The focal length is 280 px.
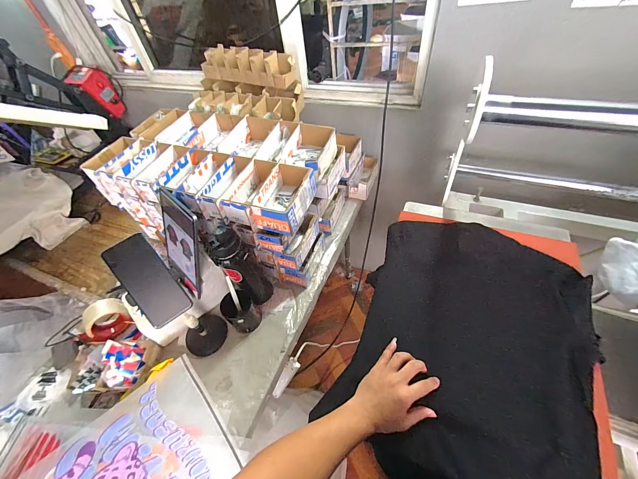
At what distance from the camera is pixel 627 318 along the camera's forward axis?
0.641m

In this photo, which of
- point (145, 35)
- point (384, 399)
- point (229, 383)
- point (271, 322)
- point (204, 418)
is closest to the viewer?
point (384, 399)

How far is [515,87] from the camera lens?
2.488ft

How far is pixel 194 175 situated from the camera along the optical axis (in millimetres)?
699

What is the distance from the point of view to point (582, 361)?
1.636 ft

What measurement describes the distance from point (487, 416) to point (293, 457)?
1.158ft

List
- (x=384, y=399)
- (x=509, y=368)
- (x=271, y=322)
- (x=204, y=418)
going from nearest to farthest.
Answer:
(x=384, y=399) → (x=509, y=368) → (x=204, y=418) → (x=271, y=322)

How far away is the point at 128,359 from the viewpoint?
703mm

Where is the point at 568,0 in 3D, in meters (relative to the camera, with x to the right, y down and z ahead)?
(0.545, -0.524, 0.614)

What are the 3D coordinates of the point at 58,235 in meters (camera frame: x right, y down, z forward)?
(-1.063, -0.018, 1.134)

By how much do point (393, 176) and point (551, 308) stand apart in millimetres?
665

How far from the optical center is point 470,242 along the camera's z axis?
666 millimetres

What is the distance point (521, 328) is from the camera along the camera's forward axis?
21.52 inches

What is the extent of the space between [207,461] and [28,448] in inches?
15.81

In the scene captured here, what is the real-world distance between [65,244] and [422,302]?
1.345m

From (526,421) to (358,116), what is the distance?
94.4 cm

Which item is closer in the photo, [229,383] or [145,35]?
[229,383]

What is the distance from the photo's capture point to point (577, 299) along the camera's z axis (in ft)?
1.836

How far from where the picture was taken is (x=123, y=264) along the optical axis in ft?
1.655

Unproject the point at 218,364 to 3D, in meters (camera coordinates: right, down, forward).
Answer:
(-0.254, 0.314, 0.710)

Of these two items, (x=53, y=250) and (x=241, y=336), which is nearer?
(x=241, y=336)

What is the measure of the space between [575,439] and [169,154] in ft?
3.448
